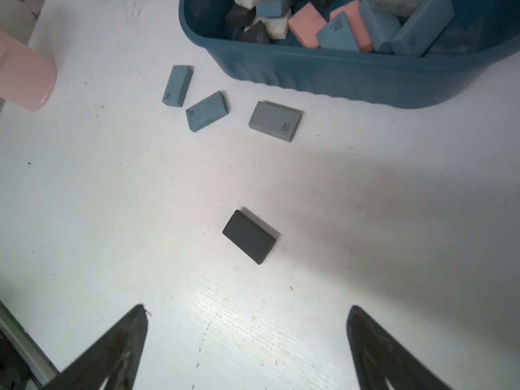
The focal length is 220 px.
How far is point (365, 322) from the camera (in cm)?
8.1
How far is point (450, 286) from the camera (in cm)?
14.6
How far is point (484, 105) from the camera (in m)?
0.155
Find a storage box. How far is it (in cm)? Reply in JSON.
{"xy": [334, 77], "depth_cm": 15.8}
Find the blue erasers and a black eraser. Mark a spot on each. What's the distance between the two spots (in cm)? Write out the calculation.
Blue erasers: at (207, 110), depth ≈ 23.2 cm
Black eraser: at (249, 236), depth ≈ 19.4 cm
Gap in the image plane ≈ 12.5 cm
Depth gap = 23.2 - 19.4 = 3.8 cm
Distance = √(gap in the image plane² + depth gap²) = √(12.5² + 3.8²) = 13.1 cm
